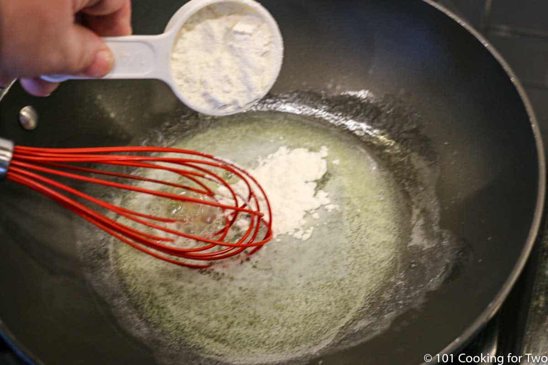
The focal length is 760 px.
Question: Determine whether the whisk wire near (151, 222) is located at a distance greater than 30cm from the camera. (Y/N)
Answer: Y.

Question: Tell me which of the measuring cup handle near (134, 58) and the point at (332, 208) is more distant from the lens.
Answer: The point at (332, 208).

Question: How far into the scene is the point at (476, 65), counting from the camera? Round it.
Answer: 44cm.

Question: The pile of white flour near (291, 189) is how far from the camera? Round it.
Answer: 44cm.

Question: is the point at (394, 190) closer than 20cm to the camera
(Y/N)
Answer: N.

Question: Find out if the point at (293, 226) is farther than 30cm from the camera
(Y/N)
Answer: Y.

